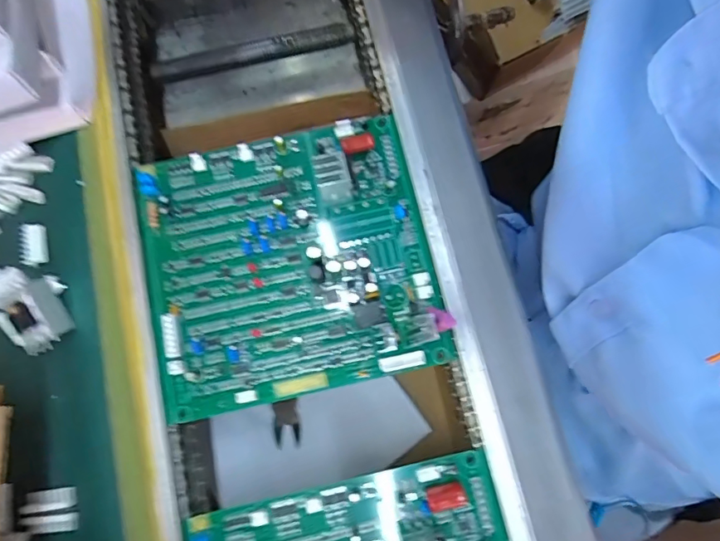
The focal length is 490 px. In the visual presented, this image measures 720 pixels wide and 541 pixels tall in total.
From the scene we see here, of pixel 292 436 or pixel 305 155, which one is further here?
pixel 292 436

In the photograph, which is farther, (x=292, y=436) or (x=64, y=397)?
(x=292, y=436)

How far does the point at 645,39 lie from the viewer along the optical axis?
0.210 metres

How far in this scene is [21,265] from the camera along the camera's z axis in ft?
1.045

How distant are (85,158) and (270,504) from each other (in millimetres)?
258

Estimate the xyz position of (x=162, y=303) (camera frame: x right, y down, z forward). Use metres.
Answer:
(-0.131, 0.022, 0.322)

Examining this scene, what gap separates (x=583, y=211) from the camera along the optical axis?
0.876 ft

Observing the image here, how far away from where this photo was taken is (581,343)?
0.948 ft

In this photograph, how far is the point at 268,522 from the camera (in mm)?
291

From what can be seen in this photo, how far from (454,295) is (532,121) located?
1.859 ft

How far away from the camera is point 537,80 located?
0.647 m

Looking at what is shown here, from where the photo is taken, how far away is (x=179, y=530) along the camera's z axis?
29.4 centimetres

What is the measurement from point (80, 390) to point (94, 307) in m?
0.052

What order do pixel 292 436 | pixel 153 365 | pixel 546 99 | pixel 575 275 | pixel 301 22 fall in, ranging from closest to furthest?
pixel 575 275, pixel 153 365, pixel 292 436, pixel 301 22, pixel 546 99

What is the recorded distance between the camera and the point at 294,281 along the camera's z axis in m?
0.325

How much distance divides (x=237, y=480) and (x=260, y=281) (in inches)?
6.39

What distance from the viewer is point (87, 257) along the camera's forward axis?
12.60 inches

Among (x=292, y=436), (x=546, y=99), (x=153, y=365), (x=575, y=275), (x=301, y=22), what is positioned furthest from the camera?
(x=546, y=99)

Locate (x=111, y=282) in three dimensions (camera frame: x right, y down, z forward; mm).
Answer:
(-162, 8, 317)

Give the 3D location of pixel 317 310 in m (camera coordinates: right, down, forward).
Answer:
(-0.028, 0.027, 0.322)

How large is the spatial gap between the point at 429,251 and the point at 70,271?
23.7 centimetres

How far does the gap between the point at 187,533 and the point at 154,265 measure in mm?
168

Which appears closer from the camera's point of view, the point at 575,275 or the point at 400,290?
the point at 575,275
